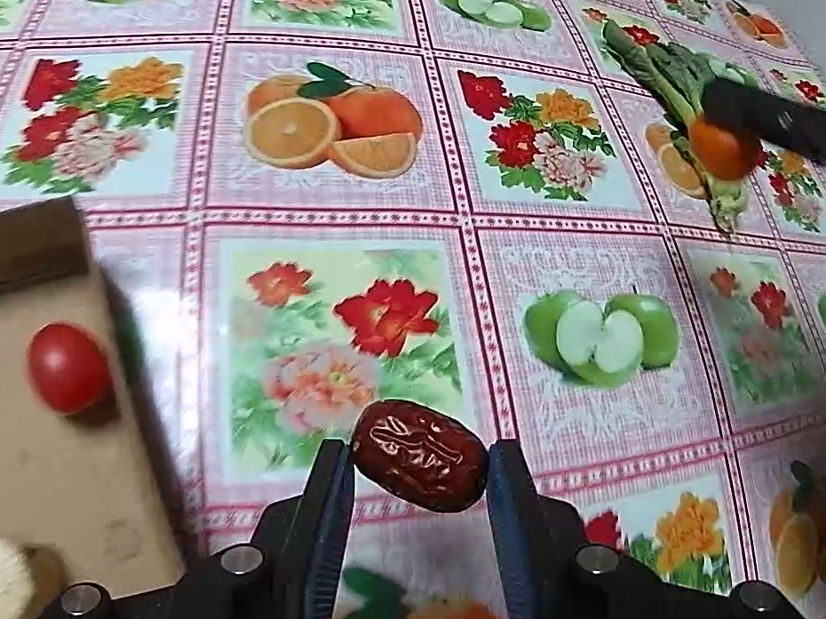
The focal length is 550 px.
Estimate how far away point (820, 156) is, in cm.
13.4
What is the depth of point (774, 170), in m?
0.366
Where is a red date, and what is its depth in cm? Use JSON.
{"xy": [408, 448], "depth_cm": 11.5}
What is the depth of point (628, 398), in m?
0.238
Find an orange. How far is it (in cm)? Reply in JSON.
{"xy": [294, 131], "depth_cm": 25.1}
